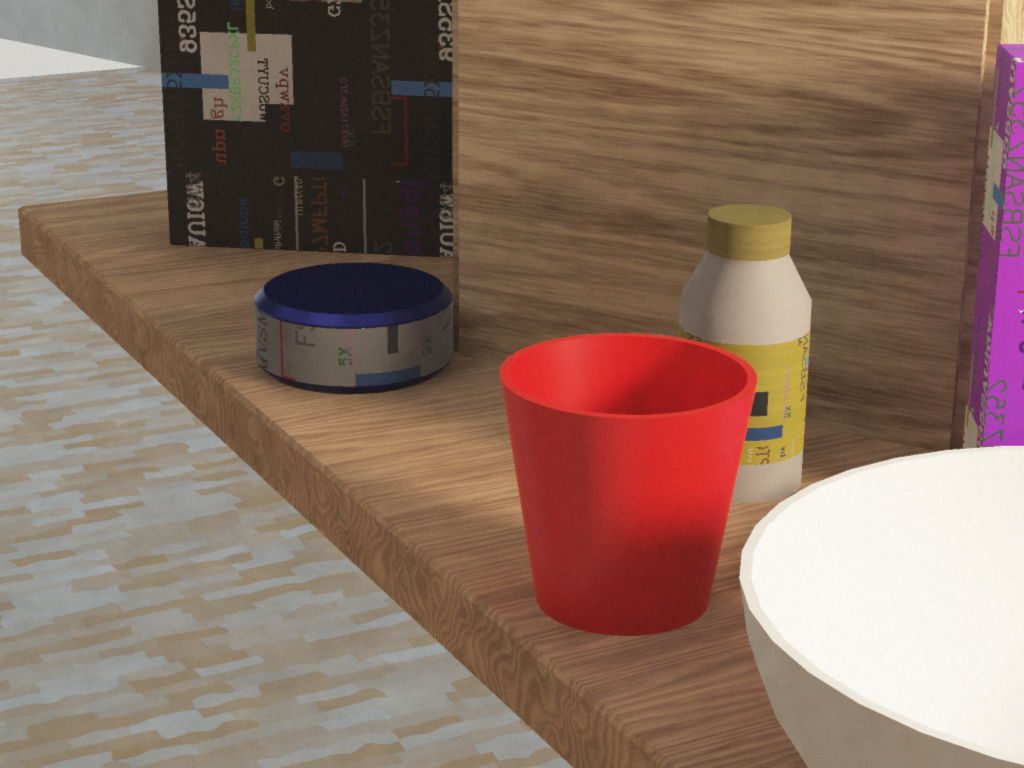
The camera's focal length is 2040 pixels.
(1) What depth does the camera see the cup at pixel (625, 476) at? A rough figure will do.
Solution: 62 centimetres
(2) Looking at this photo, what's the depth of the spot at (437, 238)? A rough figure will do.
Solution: 105 centimetres
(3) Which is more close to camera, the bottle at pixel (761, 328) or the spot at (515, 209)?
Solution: the bottle at pixel (761, 328)
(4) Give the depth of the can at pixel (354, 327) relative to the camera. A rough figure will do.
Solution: 84 centimetres
